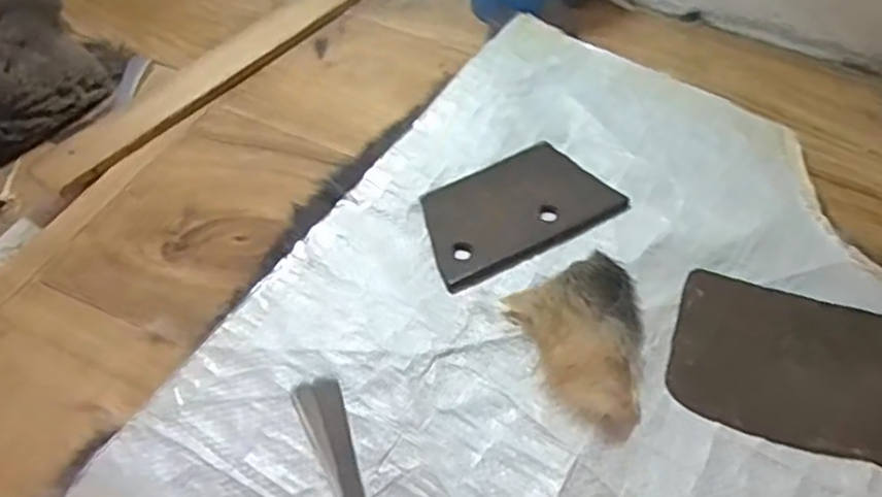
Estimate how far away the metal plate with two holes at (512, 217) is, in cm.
60.3
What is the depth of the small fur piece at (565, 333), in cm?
51.5
